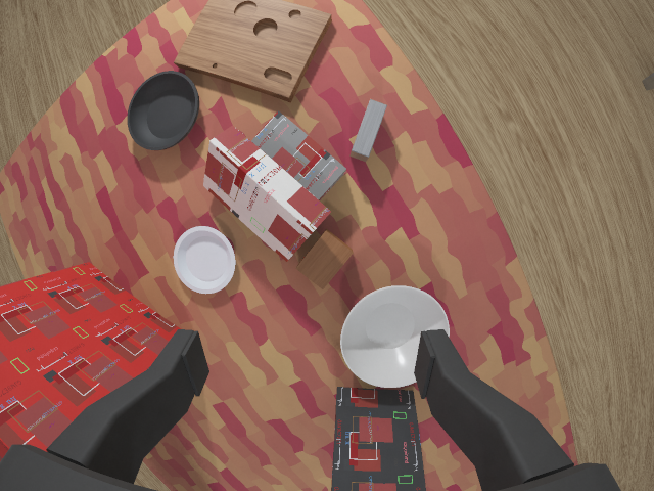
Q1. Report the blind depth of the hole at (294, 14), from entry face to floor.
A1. 0.5 cm

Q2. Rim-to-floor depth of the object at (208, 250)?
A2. 0.9 cm

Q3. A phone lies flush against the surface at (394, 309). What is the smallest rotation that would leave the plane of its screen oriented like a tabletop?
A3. 1 deg

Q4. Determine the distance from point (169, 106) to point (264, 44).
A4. 12.7 cm

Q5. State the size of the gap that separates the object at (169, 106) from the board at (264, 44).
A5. 1.2 cm

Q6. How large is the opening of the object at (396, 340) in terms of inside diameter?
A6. 10.8 cm

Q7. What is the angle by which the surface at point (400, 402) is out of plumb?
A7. 23 deg

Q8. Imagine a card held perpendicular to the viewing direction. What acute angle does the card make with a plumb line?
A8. 83 deg

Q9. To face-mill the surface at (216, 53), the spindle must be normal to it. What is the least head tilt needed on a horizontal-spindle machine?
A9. 90 deg

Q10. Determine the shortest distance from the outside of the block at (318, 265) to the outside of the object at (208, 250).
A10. 6.6 cm

